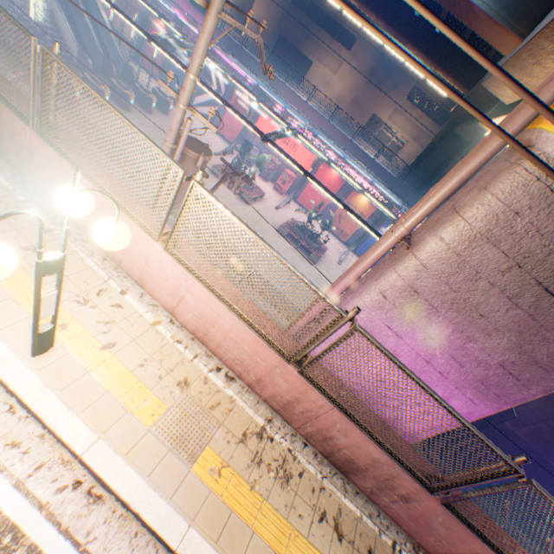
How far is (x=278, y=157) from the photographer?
26.0m

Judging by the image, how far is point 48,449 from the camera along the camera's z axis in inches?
115

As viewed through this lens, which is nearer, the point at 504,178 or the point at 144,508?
the point at 144,508

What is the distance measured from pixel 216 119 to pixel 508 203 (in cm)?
2901

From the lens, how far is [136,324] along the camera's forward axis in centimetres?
414

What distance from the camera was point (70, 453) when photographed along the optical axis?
9.84 feet

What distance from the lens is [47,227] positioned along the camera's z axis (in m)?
4.38

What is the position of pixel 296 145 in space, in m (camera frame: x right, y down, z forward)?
(1.73, -11.68, 24.67)

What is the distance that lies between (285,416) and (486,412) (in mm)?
3496

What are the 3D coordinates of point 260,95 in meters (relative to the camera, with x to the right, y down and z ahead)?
(-1.49, -16.03, 24.48)

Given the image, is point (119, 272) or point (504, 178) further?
point (119, 272)

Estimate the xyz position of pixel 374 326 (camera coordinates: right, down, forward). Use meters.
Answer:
(1.73, 0.89, 4.93)

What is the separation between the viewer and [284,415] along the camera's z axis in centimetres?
434

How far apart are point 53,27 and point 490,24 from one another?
88.6 feet

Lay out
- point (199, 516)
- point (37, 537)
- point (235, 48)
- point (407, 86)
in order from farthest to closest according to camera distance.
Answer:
point (407, 86)
point (235, 48)
point (199, 516)
point (37, 537)

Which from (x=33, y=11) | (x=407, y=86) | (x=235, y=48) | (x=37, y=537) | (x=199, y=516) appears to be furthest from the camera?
(x=407, y=86)

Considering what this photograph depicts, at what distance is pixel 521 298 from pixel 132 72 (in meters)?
30.7

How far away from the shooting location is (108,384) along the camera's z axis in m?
3.43

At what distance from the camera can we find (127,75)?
23.8 metres

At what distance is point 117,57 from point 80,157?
27583mm

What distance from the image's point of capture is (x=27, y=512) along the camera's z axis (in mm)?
2605

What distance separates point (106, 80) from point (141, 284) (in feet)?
86.2

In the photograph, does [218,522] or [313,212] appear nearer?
[218,522]
